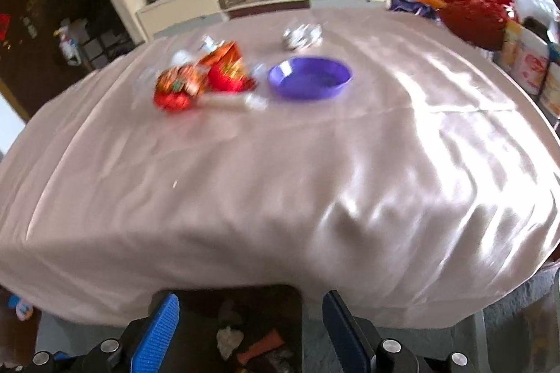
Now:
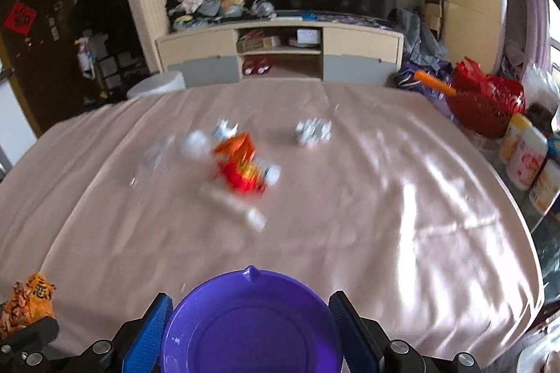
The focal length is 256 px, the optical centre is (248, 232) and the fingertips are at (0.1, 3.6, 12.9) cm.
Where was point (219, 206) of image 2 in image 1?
[210, 105]
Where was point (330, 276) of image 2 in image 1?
[346, 145]
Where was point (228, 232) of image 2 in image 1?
[222, 124]
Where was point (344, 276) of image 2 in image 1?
[361, 144]
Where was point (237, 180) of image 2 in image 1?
[228, 80]
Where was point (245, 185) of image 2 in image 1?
[236, 80]
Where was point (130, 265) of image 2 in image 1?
[119, 178]
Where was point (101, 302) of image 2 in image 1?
[88, 222]
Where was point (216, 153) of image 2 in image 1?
[203, 63]
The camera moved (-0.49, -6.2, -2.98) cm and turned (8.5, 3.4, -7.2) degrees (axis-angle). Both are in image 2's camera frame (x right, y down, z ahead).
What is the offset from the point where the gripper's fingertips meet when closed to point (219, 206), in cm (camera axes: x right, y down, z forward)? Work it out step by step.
In image 1: (210, 105)
Lens distortion: too large to triangulate
Depth: about 26.0 cm
Right of the camera = (x - centre x) * depth / focal length = (219 - 248) * 26.0 / 256 = -2.9 cm
Down from the camera = (y - centre y) * depth / focal length = (206 - 232) * 26.0 / 256 = -2.6 cm
From the fingertips = (right, down, depth) - fingertips = (-2.9, -2.6, 26.0) - (0.1, 3.6, 12.9) = (-3.0, -6.2, 13.1) cm
Between the fingers? no
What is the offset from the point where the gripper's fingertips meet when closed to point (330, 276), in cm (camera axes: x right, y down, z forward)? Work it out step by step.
In image 1: (346, 145)
Lens distortion: too large to triangulate
Depth: about 19.5 cm
Right of the camera: about 6.6 cm
Down from the camera: about 3.5 cm
From the fingertips = (right, down, depth) - fingertips = (6.6, 3.5, 19.5) - (0.1, 3.6, 12.9) = (6.5, -0.1, 6.6) cm
Between the fingers? no
